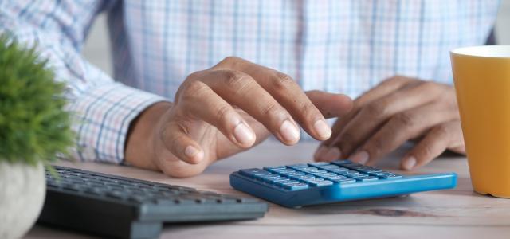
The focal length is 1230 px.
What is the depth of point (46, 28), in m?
1.26
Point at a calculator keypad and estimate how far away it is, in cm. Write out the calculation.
Position in the image: (319, 174)
Endpoints: (241, 173), (402, 176)
Size in the image = √((402 − 241)² + (176 − 173)²) = 161 px
True size ≈ 11.3 cm
Depth = focal length × true size / size in the image = 1230 × 11.3 / 161 = 86.3 cm
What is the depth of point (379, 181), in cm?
82.3
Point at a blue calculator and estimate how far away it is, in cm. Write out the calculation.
Position in the image: (332, 182)
Endpoints: (230, 184), (455, 182)
Size in the image = √((455 − 230)² + (184 − 182)²) = 225 px
True size ≈ 15.3 cm
Depth = focal length × true size / size in the image = 1230 × 15.3 / 225 = 83.6 cm
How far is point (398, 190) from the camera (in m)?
0.83
